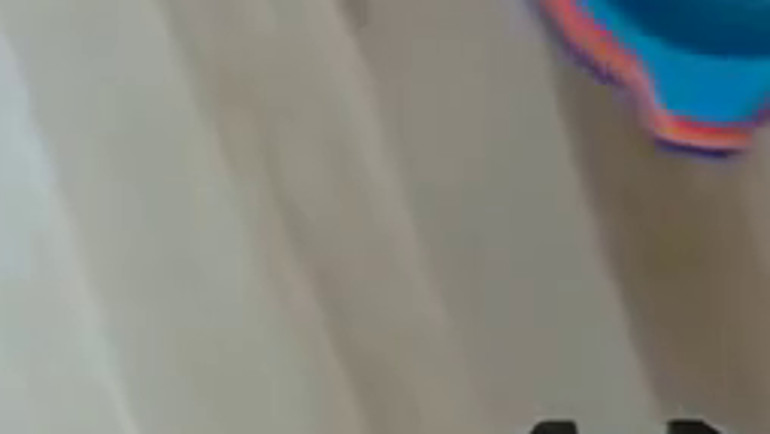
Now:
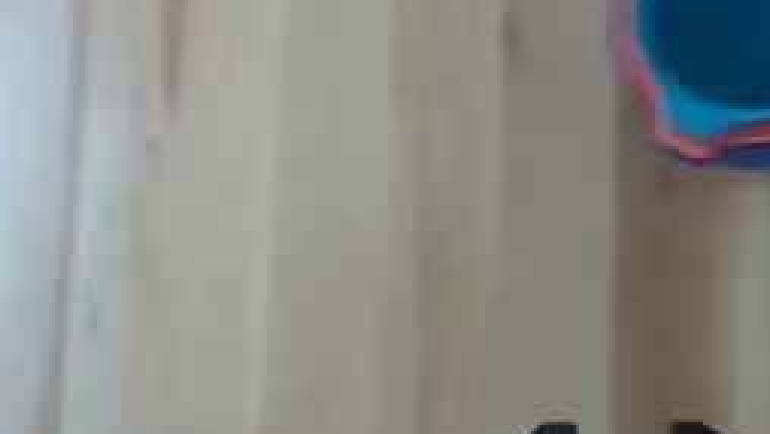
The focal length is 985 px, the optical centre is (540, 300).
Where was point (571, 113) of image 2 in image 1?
[481, 77]
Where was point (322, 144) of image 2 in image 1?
[138, 230]
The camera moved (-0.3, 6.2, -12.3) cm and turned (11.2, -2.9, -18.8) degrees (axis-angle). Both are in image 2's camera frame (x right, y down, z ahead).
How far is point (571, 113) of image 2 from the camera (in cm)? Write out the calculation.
Same point in image 1: (481, 77)
Lens distortion: small
With the camera's turn undone = (481, 77) rotated by (-11.2, 2.9, 18.8) degrees = (573, 271)
Disparity in y = 271 − 113 = 158 px
Pixels from centre = 271 − 300 = -29 px
Depth = (focal length × move down − pixels from centre × move ahead) ÷ disparity = (985 × 6.2 − (-29) × (-12.3)) ÷ 158 = (6107 − 356.7) ÷ 158 = 5750.3 ÷ 158 = 36.4 cm
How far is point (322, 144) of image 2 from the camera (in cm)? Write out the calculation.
Same point in image 1: (138, 230)
Lens distortion: small
With the camera's turn undone = (138, 230) rotated by (-11.2, 2.9, 18.8) degrees = (209, 304)
Disparity in y = 304 − 144 = 160 px
Pixels from centre = 304 − 300 = 4 px
Depth = (focal length × move down − pixels from centre × move ahead) ÷ disparity = (985 × 6.2 − 4 × (-12.3)) ÷ 160 = (6107 − (-49.2)) ÷ 160 = 6156.2 ÷ 160 = 38.5 cm
